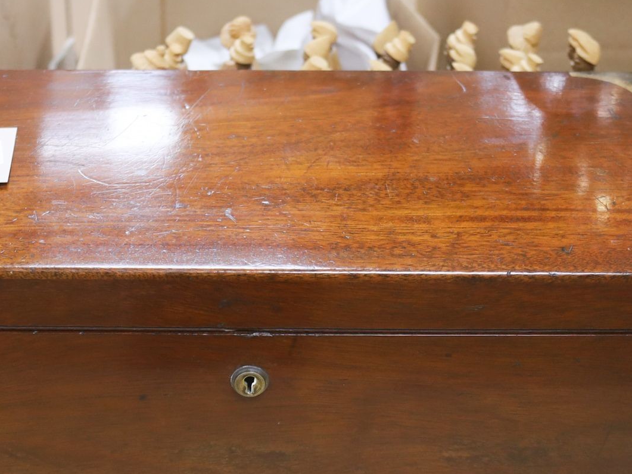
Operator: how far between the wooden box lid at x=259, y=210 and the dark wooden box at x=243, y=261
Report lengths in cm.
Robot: 5.1
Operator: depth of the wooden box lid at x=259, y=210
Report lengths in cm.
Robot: 86.7
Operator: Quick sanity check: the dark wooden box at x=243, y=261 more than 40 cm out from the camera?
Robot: yes
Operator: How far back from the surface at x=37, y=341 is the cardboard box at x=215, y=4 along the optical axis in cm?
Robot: 49.9
